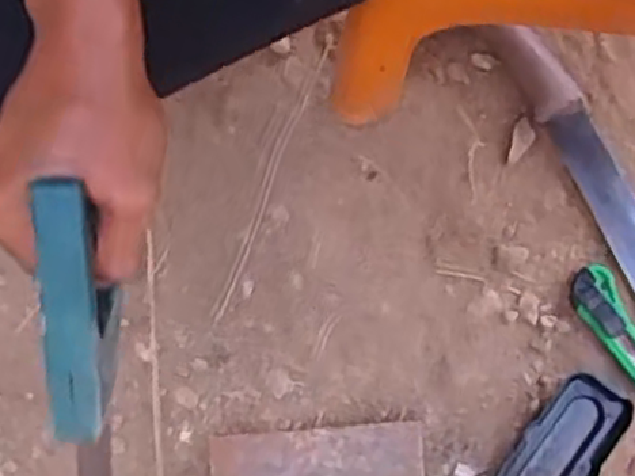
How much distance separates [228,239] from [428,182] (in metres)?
0.149

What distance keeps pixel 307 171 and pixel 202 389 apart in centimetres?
17.0

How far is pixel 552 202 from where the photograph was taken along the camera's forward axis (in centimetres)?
66.3

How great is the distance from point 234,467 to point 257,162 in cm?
21.4

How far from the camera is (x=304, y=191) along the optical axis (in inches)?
26.98

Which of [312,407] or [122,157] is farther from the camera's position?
[312,407]

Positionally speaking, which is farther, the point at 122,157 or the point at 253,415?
the point at 253,415

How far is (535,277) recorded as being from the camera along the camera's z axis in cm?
65.8

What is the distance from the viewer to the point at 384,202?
0.683 metres

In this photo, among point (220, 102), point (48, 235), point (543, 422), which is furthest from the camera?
point (220, 102)

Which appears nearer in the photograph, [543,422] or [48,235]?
[48,235]

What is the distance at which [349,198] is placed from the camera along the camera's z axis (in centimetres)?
68.1

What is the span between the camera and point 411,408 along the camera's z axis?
653 millimetres

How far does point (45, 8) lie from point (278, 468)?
352 millimetres

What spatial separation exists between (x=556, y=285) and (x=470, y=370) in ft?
0.278

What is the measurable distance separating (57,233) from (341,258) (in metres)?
0.316

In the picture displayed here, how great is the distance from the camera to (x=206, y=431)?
26.30 inches

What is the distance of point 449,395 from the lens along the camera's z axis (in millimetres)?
654

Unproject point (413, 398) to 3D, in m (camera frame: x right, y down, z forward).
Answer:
(0.066, 0.110, 0.656)

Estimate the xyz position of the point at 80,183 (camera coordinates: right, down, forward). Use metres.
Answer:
(-0.090, -0.021, 0.372)

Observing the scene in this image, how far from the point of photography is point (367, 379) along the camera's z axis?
0.667 meters

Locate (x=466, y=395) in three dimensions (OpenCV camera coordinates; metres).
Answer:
(0.102, 0.108, 0.652)

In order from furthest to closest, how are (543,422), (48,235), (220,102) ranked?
(220,102)
(543,422)
(48,235)
